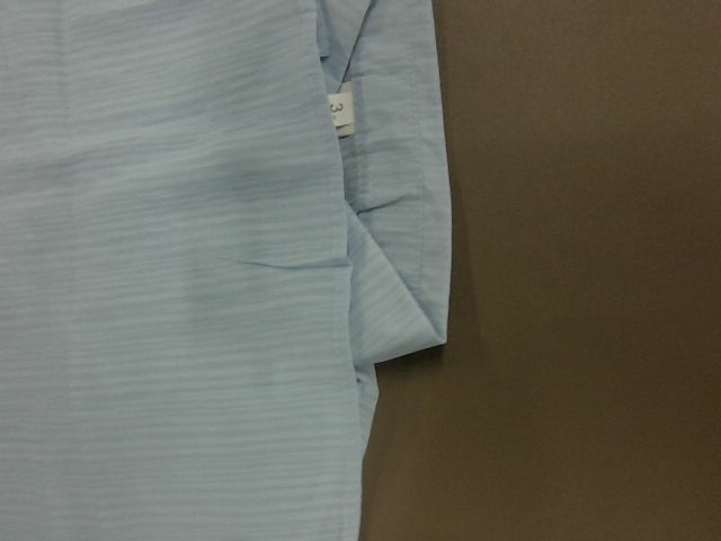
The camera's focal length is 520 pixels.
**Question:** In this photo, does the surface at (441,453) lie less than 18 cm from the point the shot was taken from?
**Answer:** no

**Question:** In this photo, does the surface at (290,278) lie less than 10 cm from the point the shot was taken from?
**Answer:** no

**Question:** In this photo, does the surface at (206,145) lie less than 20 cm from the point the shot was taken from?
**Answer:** no

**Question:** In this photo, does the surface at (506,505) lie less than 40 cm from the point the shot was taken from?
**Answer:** yes

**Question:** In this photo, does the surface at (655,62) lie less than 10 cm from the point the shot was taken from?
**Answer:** no

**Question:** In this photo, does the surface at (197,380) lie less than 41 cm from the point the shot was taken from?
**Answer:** yes

